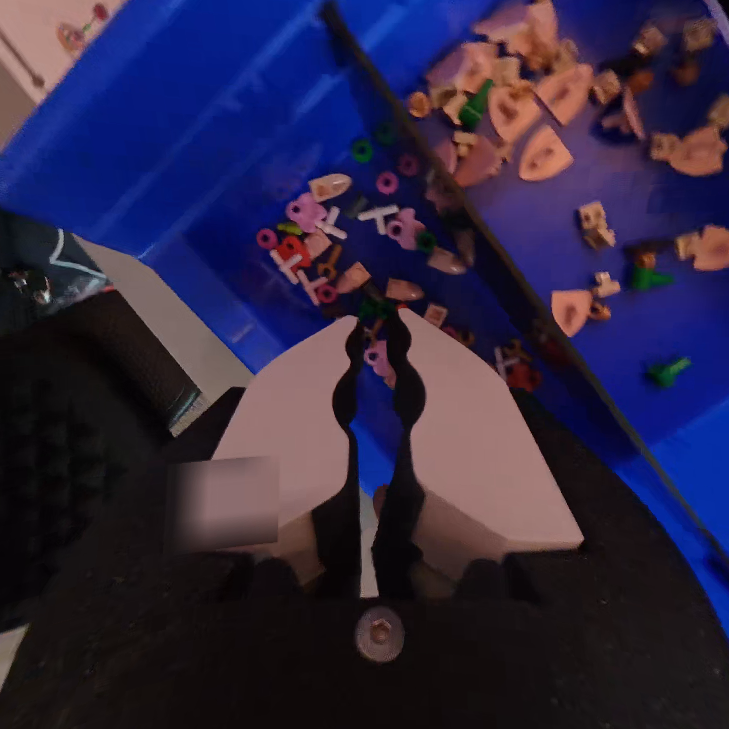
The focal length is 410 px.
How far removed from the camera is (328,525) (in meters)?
0.070

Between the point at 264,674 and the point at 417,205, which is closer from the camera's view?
the point at 264,674

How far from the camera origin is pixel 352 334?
114 millimetres

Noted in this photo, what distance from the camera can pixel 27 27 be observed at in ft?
0.531

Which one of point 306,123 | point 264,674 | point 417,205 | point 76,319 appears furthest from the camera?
point 76,319

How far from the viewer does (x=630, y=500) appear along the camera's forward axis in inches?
2.69

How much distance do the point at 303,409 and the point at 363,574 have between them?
14.9cm

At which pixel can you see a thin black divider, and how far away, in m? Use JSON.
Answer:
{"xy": [502, 254], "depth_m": 0.104}

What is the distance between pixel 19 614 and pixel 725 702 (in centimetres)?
28.8

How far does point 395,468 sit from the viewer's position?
0.259 ft

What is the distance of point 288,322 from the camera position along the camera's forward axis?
148mm

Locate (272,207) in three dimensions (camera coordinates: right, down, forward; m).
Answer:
(-0.034, -0.060, 0.154)

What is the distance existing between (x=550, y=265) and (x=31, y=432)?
234 millimetres

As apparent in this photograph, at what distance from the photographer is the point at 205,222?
126mm

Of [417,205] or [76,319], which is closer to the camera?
[417,205]

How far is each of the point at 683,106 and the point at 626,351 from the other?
0.094 metres

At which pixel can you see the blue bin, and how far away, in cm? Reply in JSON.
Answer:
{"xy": [191, 85], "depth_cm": 7.7}

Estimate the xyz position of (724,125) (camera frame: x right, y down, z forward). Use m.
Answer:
(0.133, -0.088, 0.141)

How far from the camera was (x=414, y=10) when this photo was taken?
0.105 m
